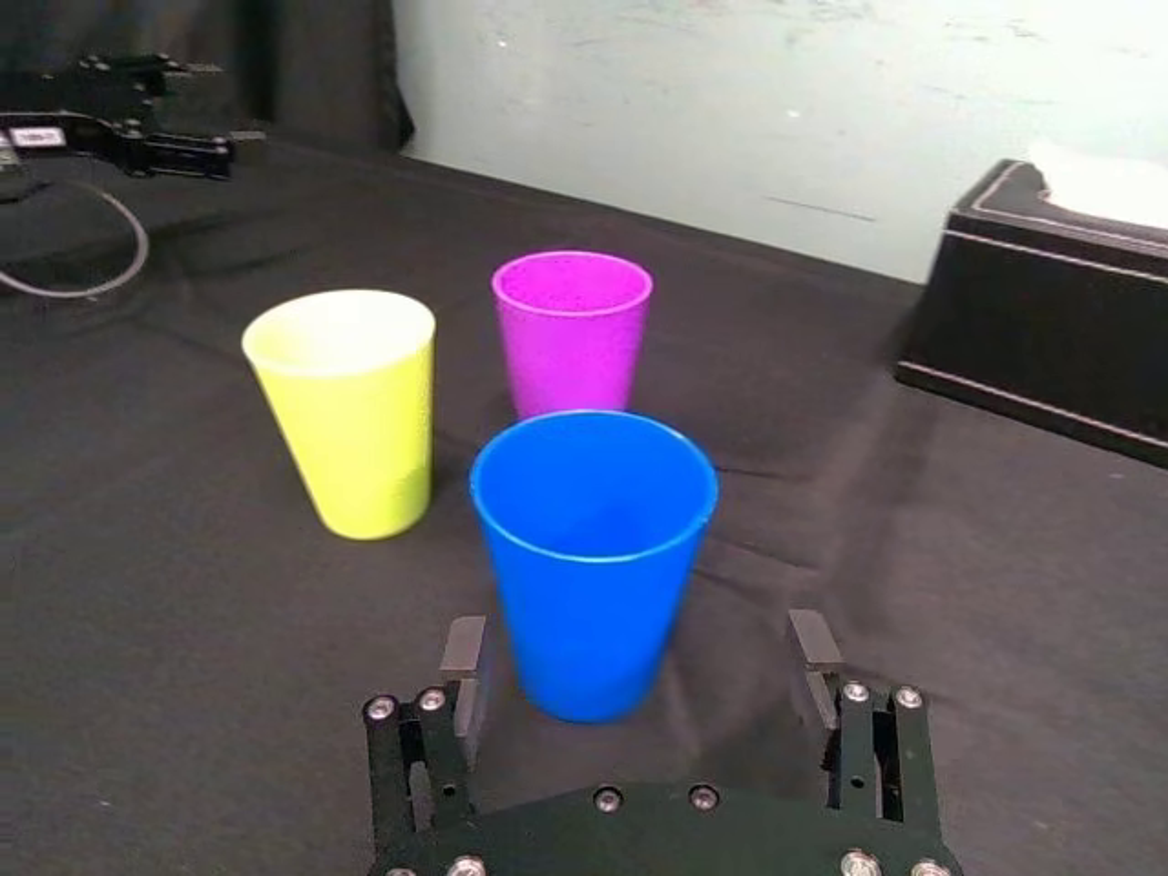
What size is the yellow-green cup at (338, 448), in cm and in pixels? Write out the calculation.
Physical span ≈ 9.4 cm
Edge pixels: (338, 291), (338, 533)
Span in the image = 533 - 291 = 242 px
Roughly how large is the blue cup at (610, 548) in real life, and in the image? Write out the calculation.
Physical span ≈ 8.9 cm
Edge pixels: (574, 411), (647, 690)
Span in the image = √((647 - 574)² + (690 - 411)²) = 288 px
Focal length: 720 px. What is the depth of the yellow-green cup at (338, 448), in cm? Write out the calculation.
Distance = focal length × physical span / span in the image = 720 × 9.4 / 242 = 28.0 cm
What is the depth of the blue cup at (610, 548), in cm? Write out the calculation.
Distance = focal length × physical span / span in the image = 720 × 8.9 / 288 = 22.2 cm
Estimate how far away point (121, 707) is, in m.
0.221
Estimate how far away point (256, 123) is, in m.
0.812
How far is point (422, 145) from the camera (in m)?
1.084
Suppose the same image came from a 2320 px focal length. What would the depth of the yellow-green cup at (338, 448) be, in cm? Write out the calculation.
Distance = focal length × physical span / span in the image = 2320 × 9.4 / 242 = 90.1 cm
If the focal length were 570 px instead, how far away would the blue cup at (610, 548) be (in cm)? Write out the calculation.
Distance = focal length × physical span / span in the image = 570 × 8.9 / 288 = 17.6 cm
